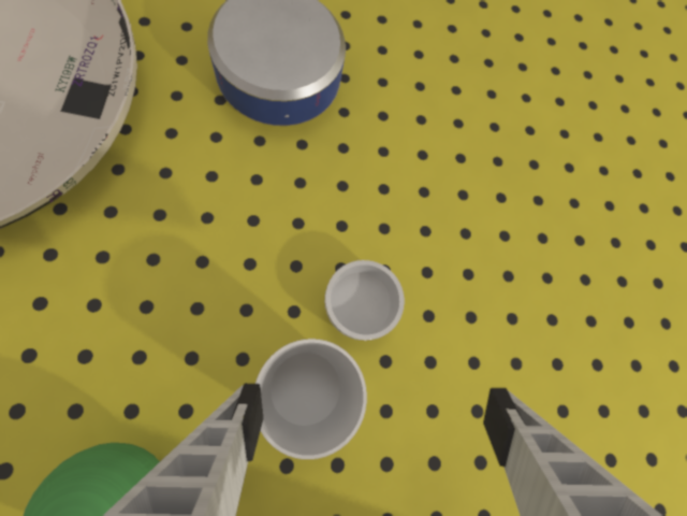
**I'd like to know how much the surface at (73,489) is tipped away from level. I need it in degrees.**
37

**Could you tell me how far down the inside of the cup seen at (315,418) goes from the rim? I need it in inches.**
2

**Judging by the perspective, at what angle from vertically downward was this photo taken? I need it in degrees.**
16

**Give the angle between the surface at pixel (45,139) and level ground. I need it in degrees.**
0

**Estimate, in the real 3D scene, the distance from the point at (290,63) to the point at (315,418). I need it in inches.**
8

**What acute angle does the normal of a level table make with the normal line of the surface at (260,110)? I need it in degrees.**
90

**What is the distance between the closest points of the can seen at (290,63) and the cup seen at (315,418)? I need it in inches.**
6

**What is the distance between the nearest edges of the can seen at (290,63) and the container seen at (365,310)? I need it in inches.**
4

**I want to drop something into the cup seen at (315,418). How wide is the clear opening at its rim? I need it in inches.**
2

